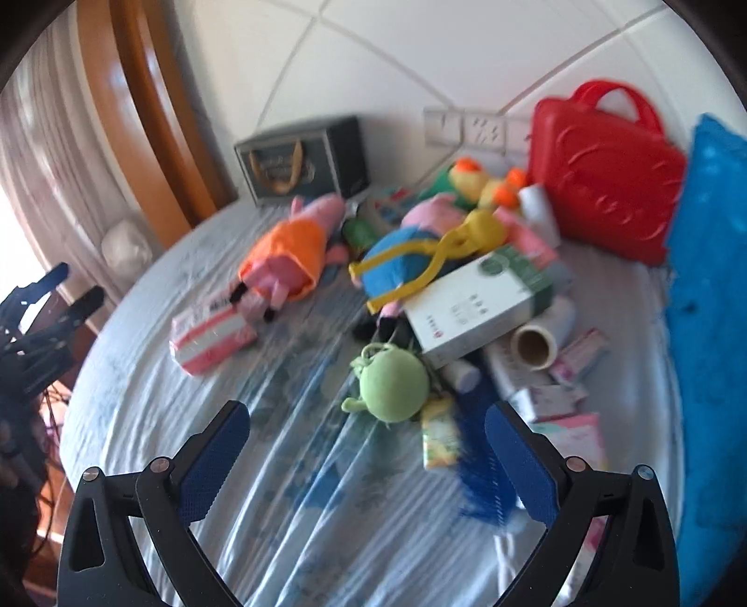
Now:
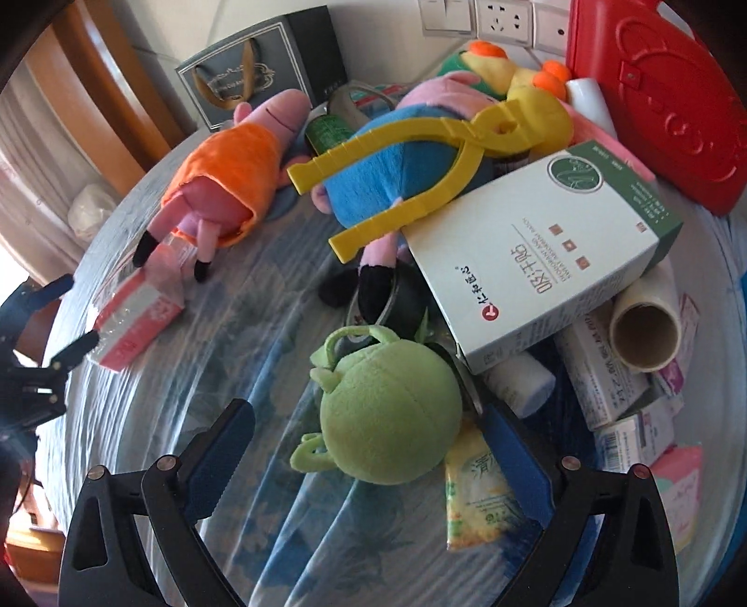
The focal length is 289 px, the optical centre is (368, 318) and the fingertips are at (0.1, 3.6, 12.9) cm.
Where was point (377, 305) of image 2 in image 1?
[387, 336]
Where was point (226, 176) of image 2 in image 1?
[300, 256]
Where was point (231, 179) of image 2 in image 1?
[303, 258]
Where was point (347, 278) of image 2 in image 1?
[369, 325]
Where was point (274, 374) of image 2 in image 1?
[323, 376]
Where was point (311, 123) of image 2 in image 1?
[347, 222]
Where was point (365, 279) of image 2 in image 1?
[381, 324]
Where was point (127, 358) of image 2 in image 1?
[204, 366]
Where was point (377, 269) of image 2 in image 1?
[388, 319]
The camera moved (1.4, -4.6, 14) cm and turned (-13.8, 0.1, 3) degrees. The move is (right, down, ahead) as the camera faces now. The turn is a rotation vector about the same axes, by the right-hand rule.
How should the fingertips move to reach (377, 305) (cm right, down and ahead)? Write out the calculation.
In image 1: (387, 336)
Lens distortion: small
Corrected for the turn = (387, 336) rotated by (13.8, -0.1, -3) degrees = (386, 265)
Disparity in y = 265 - 305 = -40 px
Pixels from centre = 265 - 318 = -53 px
Depth = (focal length · move down - pixels from centre · move ahead) / disparity = (289 · (-4.6) - (-53) · 14) / (-40) = (-1329.4 - (-742)) / (-40) = -587.4 / (-40) = 14.7 cm
Right of the camera = (x - centre x) · depth / focal length = (377 - 368) · 14.7 / 289 = 0.5 cm
Down from the camera = (y - centre y) · depth / focal length = (305 - 318) · 14.7 / 289 = -0.7 cm
Offset = (right, down, depth) - fingertips = (0.5, -0.7, 14.7) - (0.1, 3.6, 12.9) = (0.4, -4.3, 1.8) cm
Between the fingers? no
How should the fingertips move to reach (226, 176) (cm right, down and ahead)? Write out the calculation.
In image 1: (300, 256)
Lens distortion: too large to triangulate
Estimated depth ≈ 17.2 cm
Right of the camera ≈ -10.3 cm
Down from the camera ≈ -10.3 cm
Offset = (right, down, depth) - fingertips = (-10.3, -10.3, 17.2) - (0.1, 3.6, 12.9) = (-10.4, -13.9, 4.3) cm
Between the fingers? no
